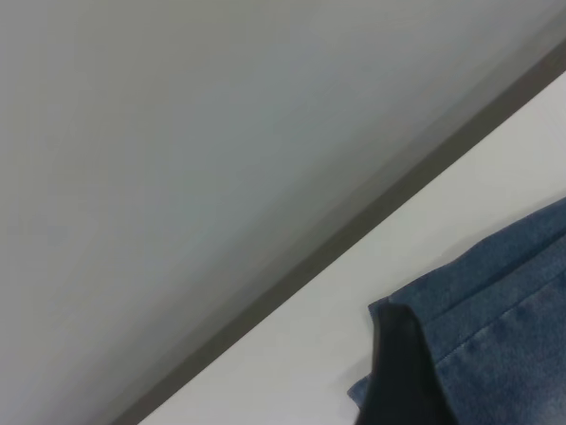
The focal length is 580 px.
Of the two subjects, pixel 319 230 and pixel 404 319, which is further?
pixel 319 230

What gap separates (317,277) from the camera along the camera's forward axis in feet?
1.473

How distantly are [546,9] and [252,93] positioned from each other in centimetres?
24.8

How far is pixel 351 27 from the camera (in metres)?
0.423

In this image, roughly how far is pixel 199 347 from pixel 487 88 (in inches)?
12.59

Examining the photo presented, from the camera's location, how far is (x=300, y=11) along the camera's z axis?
0.392m

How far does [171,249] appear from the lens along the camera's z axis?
0.483 metres

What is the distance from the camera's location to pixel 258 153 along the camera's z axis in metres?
0.460

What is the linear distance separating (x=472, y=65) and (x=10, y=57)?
34.0 cm

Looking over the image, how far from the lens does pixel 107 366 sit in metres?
0.512

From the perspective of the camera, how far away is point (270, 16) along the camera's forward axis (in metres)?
0.383

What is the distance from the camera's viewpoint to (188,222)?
474 mm

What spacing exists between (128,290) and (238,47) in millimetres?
227

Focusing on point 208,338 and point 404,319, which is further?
point 208,338

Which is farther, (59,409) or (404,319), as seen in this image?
(59,409)

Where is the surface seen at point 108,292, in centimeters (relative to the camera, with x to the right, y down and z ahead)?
(-14.3, 6.6, 48.4)

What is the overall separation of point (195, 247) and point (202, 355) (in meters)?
0.091

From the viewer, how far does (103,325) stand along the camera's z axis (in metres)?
0.502

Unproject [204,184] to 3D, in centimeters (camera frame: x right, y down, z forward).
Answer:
(-6.2, -2.2, 45.6)

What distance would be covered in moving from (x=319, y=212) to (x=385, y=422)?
0.409 meters

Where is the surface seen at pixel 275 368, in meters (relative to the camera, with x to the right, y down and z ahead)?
(-0.006, 0.117, 0.436)
